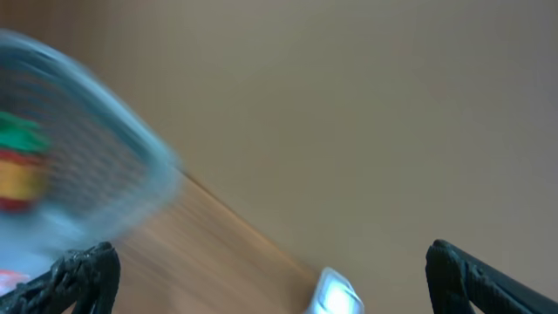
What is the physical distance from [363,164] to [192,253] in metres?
0.410

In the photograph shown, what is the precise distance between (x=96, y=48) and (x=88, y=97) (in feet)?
1.113

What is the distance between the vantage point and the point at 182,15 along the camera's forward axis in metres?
0.542

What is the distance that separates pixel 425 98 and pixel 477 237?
1.071 feet

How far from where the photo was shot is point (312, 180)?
24.97 inches

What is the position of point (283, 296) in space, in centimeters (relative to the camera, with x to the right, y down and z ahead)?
(0.9, 32.5, 65.9)

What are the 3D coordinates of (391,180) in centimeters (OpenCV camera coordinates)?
(22.9, 4.8, 58.2)

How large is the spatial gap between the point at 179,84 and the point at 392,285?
71.0 cm

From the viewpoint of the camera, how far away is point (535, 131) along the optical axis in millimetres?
469

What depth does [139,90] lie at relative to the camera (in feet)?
2.136

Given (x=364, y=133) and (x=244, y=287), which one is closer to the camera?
(x=364, y=133)

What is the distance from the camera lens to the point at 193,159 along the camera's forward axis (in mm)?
704

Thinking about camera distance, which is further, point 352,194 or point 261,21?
point 352,194

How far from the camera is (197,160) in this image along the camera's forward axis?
704 mm

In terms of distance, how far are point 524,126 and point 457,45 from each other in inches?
7.12

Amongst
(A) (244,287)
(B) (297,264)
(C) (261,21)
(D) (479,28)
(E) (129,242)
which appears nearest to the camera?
(D) (479,28)

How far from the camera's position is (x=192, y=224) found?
65.8 cm

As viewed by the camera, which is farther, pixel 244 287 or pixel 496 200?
pixel 244 287

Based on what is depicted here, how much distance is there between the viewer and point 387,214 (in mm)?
622

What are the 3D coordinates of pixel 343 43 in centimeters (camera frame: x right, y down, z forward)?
(11.0, -19.9, 49.0)

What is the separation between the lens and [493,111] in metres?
0.473

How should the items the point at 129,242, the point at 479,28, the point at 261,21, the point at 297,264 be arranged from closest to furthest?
the point at 479,28 → the point at 261,21 → the point at 129,242 → the point at 297,264

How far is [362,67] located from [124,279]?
1.864 feet
